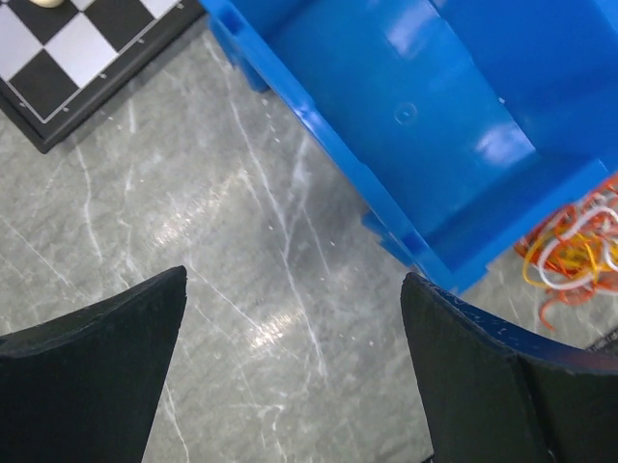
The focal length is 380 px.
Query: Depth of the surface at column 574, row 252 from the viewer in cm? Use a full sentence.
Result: Judging by eye, the surface at column 574, row 252 is 28.3 centimeters from the camera.
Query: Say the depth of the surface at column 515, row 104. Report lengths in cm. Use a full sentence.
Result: The surface at column 515, row 104 has a depth from the camera of 27.4 centimeters.
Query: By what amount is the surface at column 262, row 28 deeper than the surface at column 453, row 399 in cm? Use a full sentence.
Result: Relative to the camera, the surface at column 262, row 28 is deeper than the surface at column 453, row 399 by 16.8 centimeters.
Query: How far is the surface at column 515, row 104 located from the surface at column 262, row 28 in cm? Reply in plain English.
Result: Straight-line distance, the surface at column 515, row 104 to the surface at column 262, row 28: 19.1 centimeters.
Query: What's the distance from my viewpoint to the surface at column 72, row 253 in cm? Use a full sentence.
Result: Judging by eye, the surface at column 72, row 253 is 29.5 centimeters from the camera.
